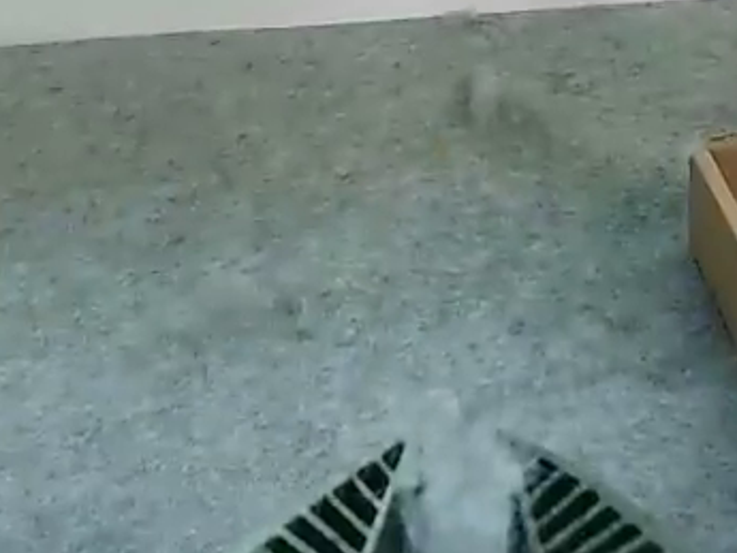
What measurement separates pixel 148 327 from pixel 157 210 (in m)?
0.06

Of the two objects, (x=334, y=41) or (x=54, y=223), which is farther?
(x=334, y=41)

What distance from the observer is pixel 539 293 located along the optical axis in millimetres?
318

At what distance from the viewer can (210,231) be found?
0.37 metres

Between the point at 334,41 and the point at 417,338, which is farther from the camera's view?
the point at 334,41

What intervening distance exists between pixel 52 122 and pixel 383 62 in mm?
145

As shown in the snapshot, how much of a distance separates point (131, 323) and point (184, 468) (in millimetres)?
69

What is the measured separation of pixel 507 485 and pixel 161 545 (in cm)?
17.7

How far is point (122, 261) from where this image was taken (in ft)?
1.19

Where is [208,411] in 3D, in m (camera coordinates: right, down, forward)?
(-0.049, 0.042, 0.304)

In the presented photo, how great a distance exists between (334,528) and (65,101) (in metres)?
0.37

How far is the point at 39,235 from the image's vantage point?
380 millimetres

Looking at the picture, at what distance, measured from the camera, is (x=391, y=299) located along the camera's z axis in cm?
32.6

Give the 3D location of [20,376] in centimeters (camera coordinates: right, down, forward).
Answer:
(-11.3, 3.3, 32.7)

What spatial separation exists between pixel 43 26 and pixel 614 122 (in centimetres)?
28.3

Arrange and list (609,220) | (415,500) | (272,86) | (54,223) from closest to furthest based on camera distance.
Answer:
(415,500)
(609,220)
(54,223)
(272,86)

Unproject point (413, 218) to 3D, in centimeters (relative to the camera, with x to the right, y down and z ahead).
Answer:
(1.7, -2.1, 35.5)

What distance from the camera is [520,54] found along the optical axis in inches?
16.69

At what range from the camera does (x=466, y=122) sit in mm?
393

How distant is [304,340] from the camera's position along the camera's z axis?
0.32 m

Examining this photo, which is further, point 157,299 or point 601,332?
point 157,299

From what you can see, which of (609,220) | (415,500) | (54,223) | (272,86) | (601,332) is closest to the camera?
(415,500)

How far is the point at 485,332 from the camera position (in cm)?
30.9
